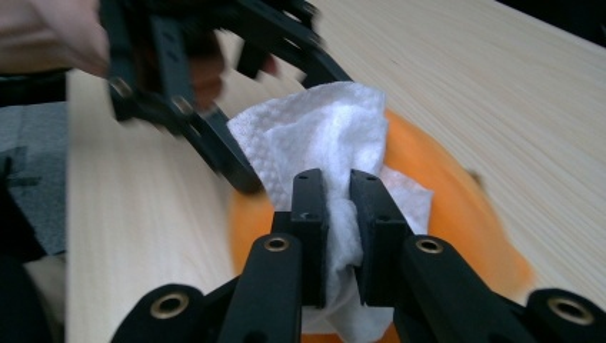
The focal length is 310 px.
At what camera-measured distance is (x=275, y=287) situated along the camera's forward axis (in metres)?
0.057

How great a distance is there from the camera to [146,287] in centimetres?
18.9

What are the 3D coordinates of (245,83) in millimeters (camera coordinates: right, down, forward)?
(-61, -95, 331)

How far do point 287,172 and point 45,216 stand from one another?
1.257 metres

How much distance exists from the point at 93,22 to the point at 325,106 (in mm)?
126

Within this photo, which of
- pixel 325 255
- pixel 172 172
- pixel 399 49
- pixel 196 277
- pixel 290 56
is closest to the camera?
pixel 325 255

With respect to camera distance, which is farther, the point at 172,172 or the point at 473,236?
the point at 172,172

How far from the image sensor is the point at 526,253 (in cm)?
20.3

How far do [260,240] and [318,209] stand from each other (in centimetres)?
1.7

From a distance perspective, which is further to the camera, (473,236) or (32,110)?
(32,110)

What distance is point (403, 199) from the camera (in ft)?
0.370

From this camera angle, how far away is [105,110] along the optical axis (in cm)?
30.2

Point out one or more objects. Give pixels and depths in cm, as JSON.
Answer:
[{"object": "white wipe", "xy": [322, 136], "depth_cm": 12.2}]

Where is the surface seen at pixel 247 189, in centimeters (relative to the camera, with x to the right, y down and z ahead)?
(-2.1, 0.7, 12.0)

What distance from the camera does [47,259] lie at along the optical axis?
0.968ft

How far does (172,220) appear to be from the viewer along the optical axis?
0.220 meters

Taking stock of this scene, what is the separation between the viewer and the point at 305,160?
121 millimetres
